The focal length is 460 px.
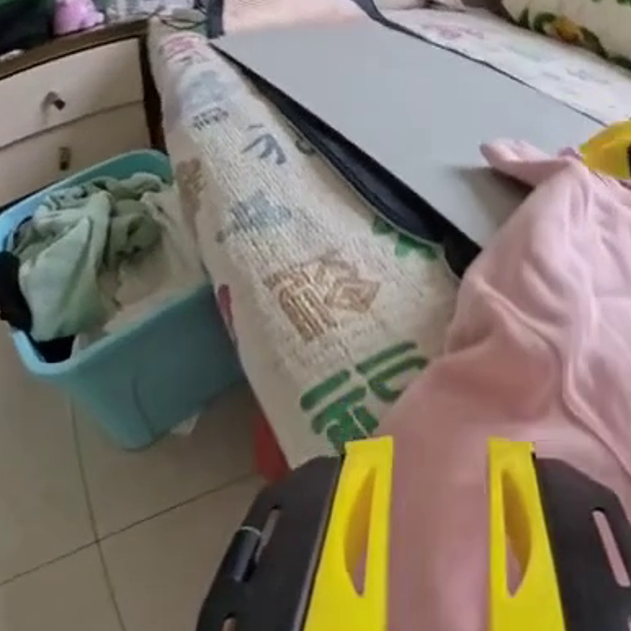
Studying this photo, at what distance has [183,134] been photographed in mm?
646

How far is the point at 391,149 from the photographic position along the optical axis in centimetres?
49.0

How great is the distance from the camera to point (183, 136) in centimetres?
64.3

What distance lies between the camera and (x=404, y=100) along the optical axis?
0.63 m

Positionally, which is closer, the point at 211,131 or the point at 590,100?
the point at 211,131

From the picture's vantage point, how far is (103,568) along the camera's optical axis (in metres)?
0.66

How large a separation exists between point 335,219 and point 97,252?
42.3 cm

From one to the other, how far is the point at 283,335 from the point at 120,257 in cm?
52.5

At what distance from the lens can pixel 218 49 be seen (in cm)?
92.2

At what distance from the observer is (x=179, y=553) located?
67.0 centimetres

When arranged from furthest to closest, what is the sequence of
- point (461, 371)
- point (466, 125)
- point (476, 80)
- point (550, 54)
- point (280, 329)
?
point (550, 54) → point (476, 80) → point (466, 125) → point (280, 329) → point (461, 371)

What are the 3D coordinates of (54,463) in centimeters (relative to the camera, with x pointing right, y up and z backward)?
(-51.8, -24.8, -80.3)

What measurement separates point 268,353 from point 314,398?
0.06 metres

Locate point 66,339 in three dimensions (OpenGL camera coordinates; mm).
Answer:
(-394, -18, -690)

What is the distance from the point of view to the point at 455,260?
354 millimetres

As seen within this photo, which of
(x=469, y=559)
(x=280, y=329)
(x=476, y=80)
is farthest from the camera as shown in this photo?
(x=476, y=80)

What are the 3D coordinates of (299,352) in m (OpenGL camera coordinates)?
(-0.011, -0.025, -0.326)

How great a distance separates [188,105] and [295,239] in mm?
438

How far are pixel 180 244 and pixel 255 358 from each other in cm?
47.4

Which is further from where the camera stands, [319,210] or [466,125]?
[466,125]

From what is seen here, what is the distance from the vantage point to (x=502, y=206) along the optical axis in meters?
0.40

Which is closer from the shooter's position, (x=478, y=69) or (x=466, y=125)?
(x=466, y=125)

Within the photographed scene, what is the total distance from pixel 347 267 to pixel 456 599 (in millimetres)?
263
